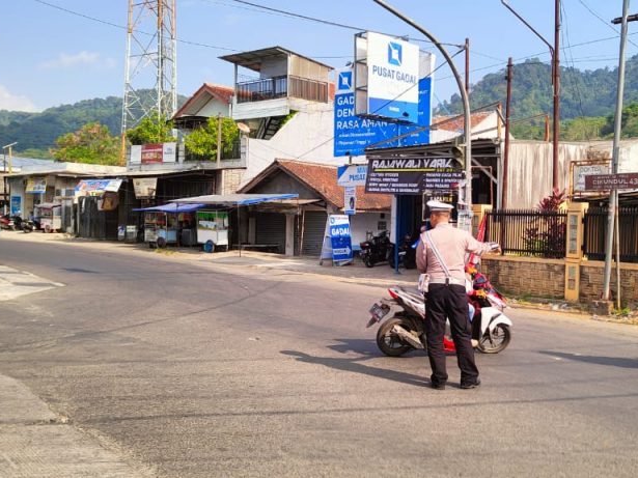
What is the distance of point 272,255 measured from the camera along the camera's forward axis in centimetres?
3110

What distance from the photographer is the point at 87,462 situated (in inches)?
189

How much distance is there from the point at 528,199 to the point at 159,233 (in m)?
19.1

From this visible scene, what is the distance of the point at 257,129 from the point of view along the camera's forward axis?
142 ft

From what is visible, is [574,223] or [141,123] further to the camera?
[141,123]

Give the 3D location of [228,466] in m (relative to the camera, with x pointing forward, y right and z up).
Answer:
(4.69, -0.57, -1.45)

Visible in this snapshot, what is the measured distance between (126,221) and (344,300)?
30321 mm

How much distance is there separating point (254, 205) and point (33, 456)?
27.6m

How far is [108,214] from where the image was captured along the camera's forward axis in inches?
1714

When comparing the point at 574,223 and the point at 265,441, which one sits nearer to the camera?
the point at 265,441

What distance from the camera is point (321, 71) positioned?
1716 inches

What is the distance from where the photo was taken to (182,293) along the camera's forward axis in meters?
15.4

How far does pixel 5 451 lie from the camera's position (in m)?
5.02

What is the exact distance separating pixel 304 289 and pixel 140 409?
444 inches

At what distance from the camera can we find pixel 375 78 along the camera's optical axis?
24179mm

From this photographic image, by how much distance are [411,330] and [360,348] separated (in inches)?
37.0

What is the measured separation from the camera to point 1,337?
32.6 feet

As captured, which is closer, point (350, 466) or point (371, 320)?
point (350, 466)

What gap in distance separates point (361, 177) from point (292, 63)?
1681cm

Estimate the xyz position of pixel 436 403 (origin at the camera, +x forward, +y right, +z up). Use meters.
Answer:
(6.34, 1.03, -1.45)

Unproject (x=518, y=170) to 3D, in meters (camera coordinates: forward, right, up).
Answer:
(21.89, 6.11, 2.10)

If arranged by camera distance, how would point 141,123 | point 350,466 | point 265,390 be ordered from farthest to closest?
point 141,123, point 265,390, point 350,466

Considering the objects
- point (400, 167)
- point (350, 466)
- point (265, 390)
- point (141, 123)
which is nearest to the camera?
point (350, 466)
